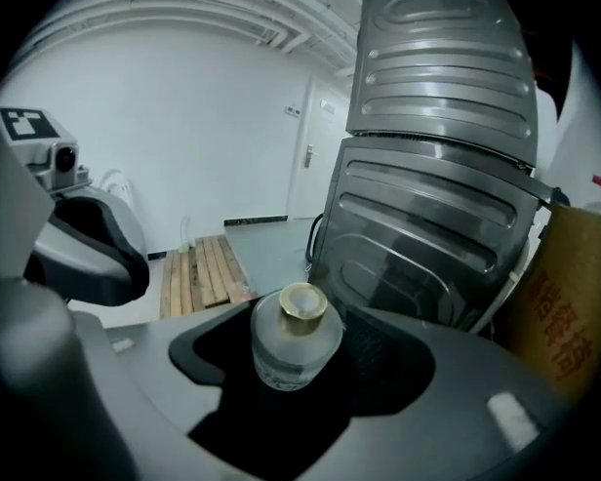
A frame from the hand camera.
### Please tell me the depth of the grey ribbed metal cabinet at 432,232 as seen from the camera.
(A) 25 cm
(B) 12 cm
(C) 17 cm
A

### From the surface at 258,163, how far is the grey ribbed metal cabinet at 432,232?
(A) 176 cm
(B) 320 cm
A

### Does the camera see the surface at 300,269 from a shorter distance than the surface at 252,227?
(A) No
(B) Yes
B

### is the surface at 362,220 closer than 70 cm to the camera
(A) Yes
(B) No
A

